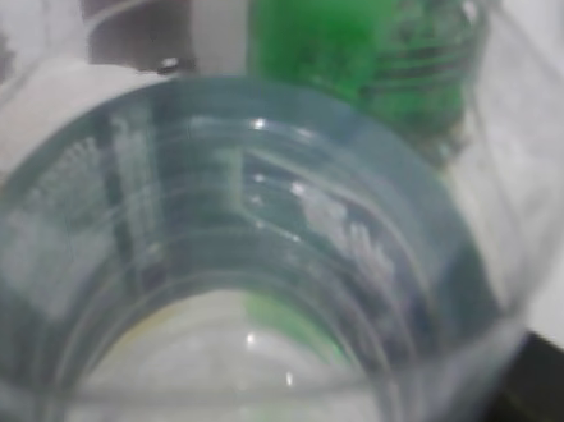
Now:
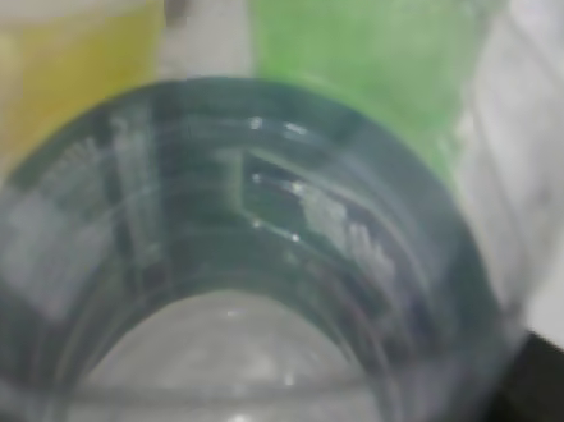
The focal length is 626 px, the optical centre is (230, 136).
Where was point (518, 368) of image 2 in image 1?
on the gripper
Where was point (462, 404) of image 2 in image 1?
on the gripper
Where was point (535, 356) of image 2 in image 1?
on the gripper
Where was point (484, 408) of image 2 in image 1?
on the gripper
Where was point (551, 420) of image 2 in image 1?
on the gripper
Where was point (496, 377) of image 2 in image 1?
on the gripper
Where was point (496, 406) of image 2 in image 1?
on the gripper
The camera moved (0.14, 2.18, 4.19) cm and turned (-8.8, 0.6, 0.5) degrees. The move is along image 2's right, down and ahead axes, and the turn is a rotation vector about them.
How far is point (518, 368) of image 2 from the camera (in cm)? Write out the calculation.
Match in image 1: it moves with the camera, so can't triangulate
Estimated depth ≈ 7.0 cm
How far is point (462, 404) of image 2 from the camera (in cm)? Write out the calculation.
Match in image 1: it moves with the camera, so can't triangulate
Estimated depth ≈ 6.7 cm
